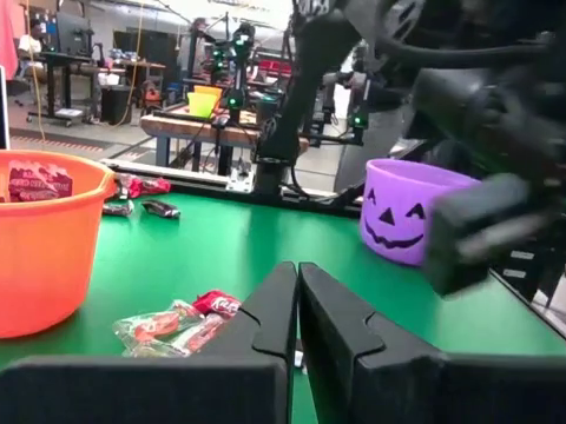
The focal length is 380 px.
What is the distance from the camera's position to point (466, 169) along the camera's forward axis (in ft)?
2.408

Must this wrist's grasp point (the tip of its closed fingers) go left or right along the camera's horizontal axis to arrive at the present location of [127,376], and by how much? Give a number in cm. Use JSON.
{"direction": "left", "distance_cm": 1.9}

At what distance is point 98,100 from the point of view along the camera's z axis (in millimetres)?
5136

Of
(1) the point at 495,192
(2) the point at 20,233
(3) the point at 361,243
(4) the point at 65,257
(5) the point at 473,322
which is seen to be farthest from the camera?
(3) the point at 361,243

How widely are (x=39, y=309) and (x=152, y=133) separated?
5.011ft

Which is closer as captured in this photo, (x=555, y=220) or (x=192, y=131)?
(x=555, y=220)

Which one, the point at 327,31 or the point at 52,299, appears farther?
the point at 327,31

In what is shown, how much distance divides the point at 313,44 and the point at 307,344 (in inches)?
19.08

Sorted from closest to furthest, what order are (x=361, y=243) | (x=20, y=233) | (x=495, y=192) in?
(x=495, y=192)
(x=20, y=233)
(x=361, y=243)

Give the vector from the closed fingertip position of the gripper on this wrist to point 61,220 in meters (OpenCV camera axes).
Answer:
(-0.170, -0.014, 0.166)

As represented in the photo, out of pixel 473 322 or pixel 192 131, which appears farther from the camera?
pixel 192 131

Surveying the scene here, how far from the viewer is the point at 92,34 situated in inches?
179.04

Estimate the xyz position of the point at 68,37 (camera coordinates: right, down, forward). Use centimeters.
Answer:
(-254.2, -207.9, 439.9)

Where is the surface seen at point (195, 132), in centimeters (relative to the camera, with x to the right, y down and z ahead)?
(-40.1, -36.1, 172.2)

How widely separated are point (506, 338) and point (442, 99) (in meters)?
0.337

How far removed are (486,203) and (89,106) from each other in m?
5.879

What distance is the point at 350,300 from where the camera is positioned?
0.080 meters

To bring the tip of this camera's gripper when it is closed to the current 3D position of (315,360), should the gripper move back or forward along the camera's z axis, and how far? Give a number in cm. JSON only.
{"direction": "back", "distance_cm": 2.6}

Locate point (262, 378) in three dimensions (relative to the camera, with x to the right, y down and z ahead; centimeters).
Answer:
(-0.2, 1.5, 3.5)

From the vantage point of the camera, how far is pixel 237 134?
172.7 centimetres

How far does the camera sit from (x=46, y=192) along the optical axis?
376mm

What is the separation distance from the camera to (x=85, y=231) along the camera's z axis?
308 mm

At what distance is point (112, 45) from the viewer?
468.5 centimetres

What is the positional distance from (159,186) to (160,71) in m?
4.732

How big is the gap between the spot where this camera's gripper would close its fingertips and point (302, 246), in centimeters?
48.2

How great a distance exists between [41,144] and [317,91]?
4.230 metres

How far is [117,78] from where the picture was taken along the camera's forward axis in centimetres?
486.2
